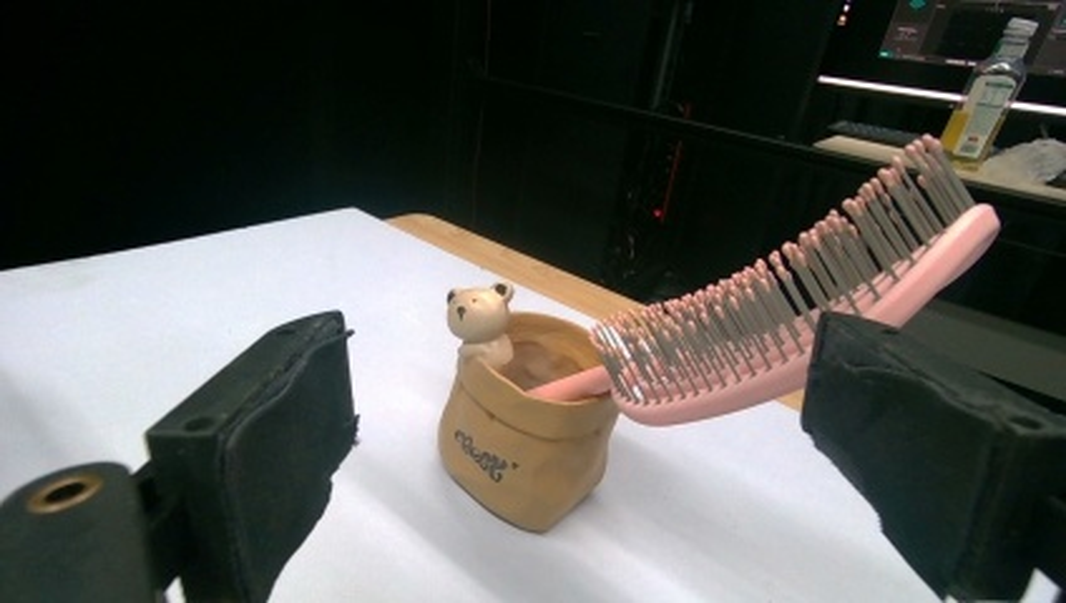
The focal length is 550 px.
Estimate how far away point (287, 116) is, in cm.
118.7
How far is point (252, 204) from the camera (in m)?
1.201
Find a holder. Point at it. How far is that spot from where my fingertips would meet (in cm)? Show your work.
Where the fingertips would meet: pixel (575, 333), depth ≈ 11.2 cm
Holder: pixel (529, 435), depth ≈ 22.8 cm
Forward = object depth - fingertip depth = 22.8 - 11.2 = 11.6 cm
Right of the fingertips ≈ -1.0 cm
Down from the fingertips ≈ 5.0 cm
Straight-line distance = sqrt(forward^2 + right^2 + down^2) = sqrt(11.6^2 + (-1.0)^2 + 5.0^2) = 12.7 cm
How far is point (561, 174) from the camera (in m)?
1.509
